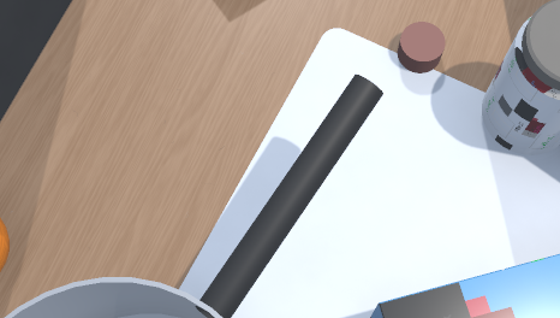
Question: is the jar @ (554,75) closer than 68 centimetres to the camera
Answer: yes

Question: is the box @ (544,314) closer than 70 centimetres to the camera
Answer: yes

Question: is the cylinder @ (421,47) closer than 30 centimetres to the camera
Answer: no

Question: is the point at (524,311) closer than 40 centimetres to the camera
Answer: no

